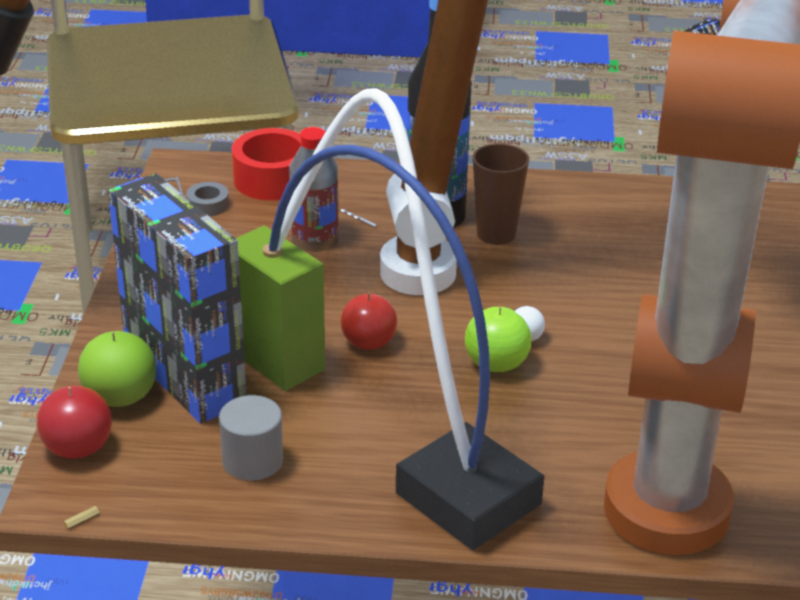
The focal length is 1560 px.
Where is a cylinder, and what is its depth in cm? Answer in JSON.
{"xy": [251, 437], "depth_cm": 152.4}
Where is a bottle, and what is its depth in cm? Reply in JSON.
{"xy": [319, 200], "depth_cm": 185.0}
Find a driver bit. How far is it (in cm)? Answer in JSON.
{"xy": [81, 517], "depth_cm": 150.2}
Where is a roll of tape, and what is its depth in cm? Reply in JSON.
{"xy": [264, 162], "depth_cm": 205.3}
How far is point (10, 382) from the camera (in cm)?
287.2
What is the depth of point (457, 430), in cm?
148.7
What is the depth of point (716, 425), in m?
1.437
